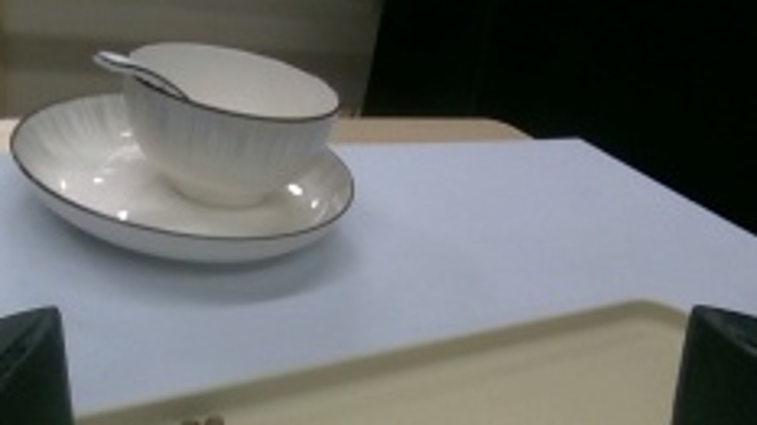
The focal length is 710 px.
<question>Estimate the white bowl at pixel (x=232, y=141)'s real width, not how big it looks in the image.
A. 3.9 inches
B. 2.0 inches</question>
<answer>A</answer>
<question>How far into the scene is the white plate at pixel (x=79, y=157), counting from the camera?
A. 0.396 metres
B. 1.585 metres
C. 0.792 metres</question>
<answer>A</answer>
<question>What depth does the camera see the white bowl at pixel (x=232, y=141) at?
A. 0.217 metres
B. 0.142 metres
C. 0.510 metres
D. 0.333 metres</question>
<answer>D</answer>
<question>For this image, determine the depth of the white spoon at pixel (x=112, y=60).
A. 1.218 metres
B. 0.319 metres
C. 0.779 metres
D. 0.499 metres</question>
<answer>B</answer>
